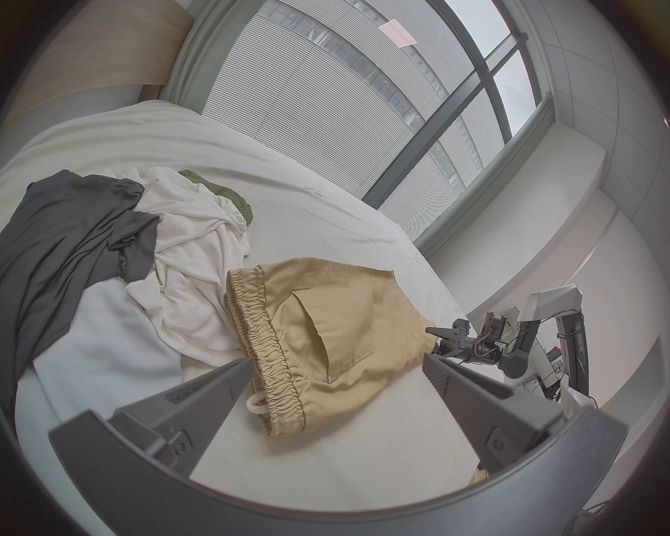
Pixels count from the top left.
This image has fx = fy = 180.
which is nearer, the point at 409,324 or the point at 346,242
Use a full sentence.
Comparing the point at 409,324 with the point at 346,242, the nearer to the camera is the point at 409,324.
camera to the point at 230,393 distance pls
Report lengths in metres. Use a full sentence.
Looking through the camera, the point at 230,393 is about 0.062 meters away.
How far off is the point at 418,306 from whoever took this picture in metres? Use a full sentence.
The point at 418,306 is at a depth of 0.539 meters.
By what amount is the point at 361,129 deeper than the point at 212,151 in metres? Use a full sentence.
Along the optical axis, the point at 361,129 lies beyond the point at 212,151 by 0.628 meters.
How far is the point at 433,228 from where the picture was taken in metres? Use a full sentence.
The point at 433,228 has a depth from the camera of 1.647 meters.
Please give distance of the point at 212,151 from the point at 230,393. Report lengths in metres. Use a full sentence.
The distance from the point at 212,151 to the point at 230,393 is 0.608 meters.
